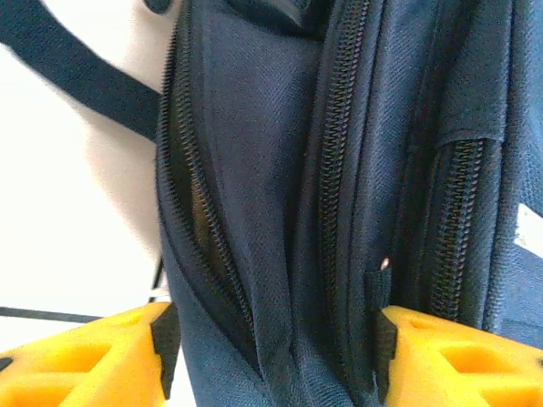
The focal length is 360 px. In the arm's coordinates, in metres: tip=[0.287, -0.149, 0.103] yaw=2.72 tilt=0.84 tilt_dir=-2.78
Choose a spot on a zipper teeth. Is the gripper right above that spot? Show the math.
Zipper teeth: pixel (451, 240)
Where the gripper would land: (274, 321)
Gap right in the image: about 0.024 m
Gap up in the image: about 0.022 m
Image right, in the arm's axes = (cos(yaw), sin(yaw)) = (cos(2.72), sin(2.72)) = (-0.912, 0.409)
Image up, in the arm's axes = (-sin(yaw), cos(yaw)) = (-0.409, -0.912)
Move = gap right * image right + gap up * image up = 0.024 * (-0.912, 0.409) + 0.022 * (-0.409, -0.912) = (-0.031, -0.010) m
Goal = tip + move = (0.287, -0.149) + (-0.031, -0.010) = (0.256, -0.159) m
Length of the move = sqrt((-0.031)^2 + (-0.010)^2) = 0.033 m
Lined up (within 0.02 m)? 0.033 >= 0.02, so no
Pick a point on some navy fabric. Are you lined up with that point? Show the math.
Navy fabric: pixel (22, 24)
Where the gripper would land: (274, 321)
Gap right in the image: about -0.054 m
Gap up in the image: about 0.102 m
Image right, in the arm's axes = (cos(yaw), sin(yaw)) = (cos(2.72), sin(2.72)) = (-0.912, 0.409)
Image up, in the arm's axes = (-sin(yaw), cos(yaw)) = (-0.409, -0.912)
Move = gap right * image right + gap up * image up = -0.054 * (-0.912, 0.409) + 0.102 * (-0.409, -0.912) = (0.008, -0.115) m
Goal = tip + move = (0.287, -0.149) + (0.008, -0.115) = (0.295, -0.264) m
Length of the move = sqrt(0.008^2 + (-0.115)^2) = 0.115 m
Lined up (within 0.02 m)? 0.115 >= 0.02, so no
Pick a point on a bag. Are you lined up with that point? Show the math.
Bag: pixel (360, 124)
Where the gripper would land: (274, 321)
Gap right in the image: about 0.009 m
Gap up in the image: about 0.049 m
Image right, in the arm's axes = (cos(yaw), sin(yaw)) = (cos(2.72), sin(2.72)) = (-0.912, 0.409)
Image up, in the arm's axes = (-sin(yaw), cos(yaw)) = (-0.409, -0.912)
Move = gap right * image right + gap up * image up = 0.009 * (-0.912, 0.409) + 0.049 * (-0.409, -0.912) = (-0.028, -0.041) m
Goal = tip + move = (0.287, -0.149) + (-0.028, -0.041) = (0.259, -0.190) m
Length of the move = sqrt((-0.028)^2 + (-0.041)^2) = 0.050 m
Lined up (within 0.02 m)? 0.050 >= 0.02, so no
